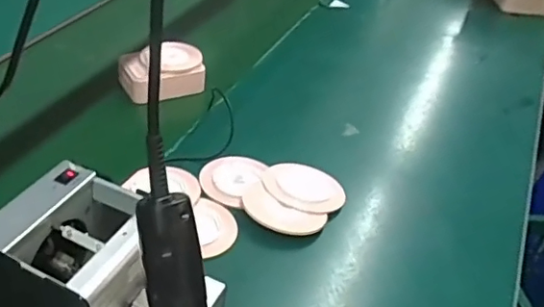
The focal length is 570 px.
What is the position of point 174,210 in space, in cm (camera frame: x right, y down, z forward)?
(-6.2, 3.5, 34.8)

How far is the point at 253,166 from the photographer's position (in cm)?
75.0

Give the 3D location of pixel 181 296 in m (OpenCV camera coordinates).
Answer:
(-0.059, 0.093, 0.358)

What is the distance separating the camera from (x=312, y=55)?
1132 mm

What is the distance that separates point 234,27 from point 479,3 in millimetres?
625

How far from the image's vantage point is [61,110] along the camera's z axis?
83.7 cm

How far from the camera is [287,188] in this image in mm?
718

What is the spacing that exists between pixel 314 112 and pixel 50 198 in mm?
659

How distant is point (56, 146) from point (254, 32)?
976 mm

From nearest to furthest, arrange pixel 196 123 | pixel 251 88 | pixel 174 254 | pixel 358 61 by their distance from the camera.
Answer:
pixel 174 254
pixel 196 123
pixel 251 88
pixel 358 61

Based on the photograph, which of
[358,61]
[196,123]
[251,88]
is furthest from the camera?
[358,61]

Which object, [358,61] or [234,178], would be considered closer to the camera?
[234,178]

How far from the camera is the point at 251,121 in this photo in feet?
3.23

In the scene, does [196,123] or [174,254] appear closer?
[174,254]

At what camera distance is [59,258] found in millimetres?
481

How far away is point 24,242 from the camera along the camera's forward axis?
42.4cm

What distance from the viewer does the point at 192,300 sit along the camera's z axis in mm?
365

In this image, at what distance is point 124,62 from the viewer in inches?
35.19

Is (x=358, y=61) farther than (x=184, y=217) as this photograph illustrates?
Yes

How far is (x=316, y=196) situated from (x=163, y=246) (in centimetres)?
37.9

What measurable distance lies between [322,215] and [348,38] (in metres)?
0.64

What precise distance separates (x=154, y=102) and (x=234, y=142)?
24.78 inches

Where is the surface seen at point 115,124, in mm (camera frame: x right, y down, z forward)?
(-235, -44, 824)
